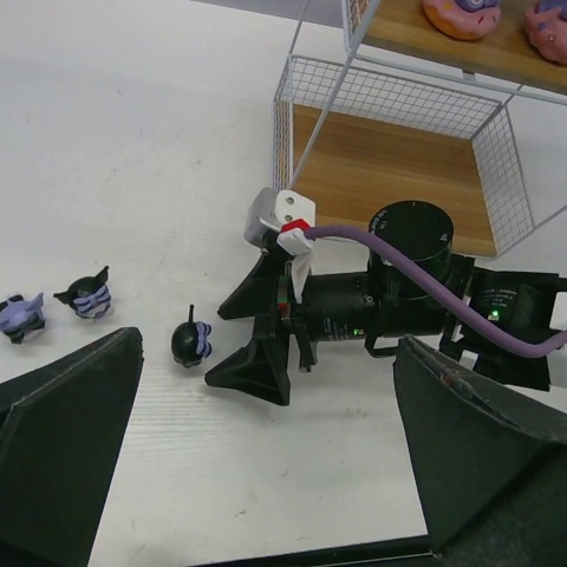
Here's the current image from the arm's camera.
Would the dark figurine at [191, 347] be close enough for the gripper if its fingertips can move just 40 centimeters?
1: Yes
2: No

1: Yes

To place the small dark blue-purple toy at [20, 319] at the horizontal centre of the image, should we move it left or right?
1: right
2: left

1: right

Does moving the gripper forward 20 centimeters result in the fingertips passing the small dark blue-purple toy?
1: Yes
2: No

1: Yes

